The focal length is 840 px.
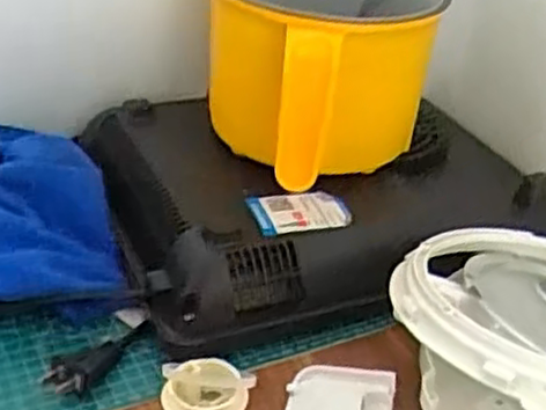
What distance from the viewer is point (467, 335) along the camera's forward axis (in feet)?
1.410

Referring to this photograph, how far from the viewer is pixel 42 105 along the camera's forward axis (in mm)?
859

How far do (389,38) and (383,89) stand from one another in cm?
3.9

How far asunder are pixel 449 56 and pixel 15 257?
36.5 cm

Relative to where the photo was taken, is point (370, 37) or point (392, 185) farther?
point (392, 185)

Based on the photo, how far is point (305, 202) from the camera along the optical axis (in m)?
0.575

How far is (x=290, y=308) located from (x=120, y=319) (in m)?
0.109

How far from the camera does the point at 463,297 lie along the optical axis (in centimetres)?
49.4

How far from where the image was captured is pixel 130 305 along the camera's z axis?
1.759 feet

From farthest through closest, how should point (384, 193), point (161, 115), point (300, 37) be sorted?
point (161, 115) > point (384, 193) > point (300, 37)

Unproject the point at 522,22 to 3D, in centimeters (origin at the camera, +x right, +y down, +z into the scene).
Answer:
(19.9, -14.6, 66.3)

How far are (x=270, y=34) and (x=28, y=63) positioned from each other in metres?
0.350

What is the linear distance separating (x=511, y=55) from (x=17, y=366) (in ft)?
1.461

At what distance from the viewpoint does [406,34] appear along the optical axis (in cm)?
55.7

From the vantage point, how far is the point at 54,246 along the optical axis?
55.0cm

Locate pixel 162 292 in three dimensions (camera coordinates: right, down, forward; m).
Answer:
(-0.068, 0.054, 0.526)

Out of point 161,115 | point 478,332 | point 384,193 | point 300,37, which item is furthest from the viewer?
point 161,115

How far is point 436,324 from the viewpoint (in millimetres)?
443

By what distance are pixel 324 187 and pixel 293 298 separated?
8.7 centimetres

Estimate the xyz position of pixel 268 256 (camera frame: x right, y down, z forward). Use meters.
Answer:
(-0.002, 0.033, 0.540)

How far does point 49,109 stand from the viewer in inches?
33.71

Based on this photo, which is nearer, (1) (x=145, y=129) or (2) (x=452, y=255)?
(2) (x=452, y=255)

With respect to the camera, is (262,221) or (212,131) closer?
(262,221)
